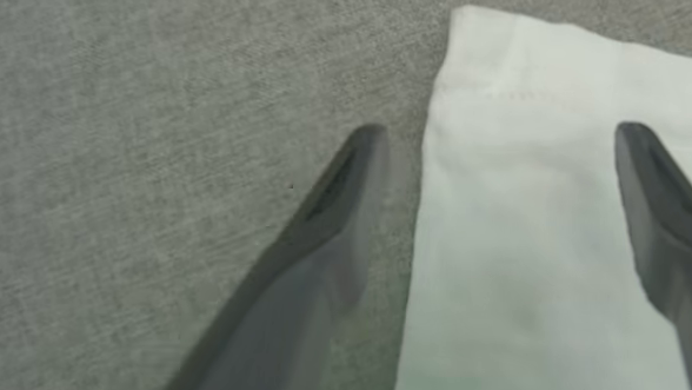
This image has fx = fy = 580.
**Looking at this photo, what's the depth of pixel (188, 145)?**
132 millimetres

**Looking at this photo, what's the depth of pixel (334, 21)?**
127 millimetres

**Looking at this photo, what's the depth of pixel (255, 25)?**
131 millimetres

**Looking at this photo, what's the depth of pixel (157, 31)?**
136 millimetres

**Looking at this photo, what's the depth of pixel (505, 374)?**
117 millimetres

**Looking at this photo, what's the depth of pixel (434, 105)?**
120 millimetres

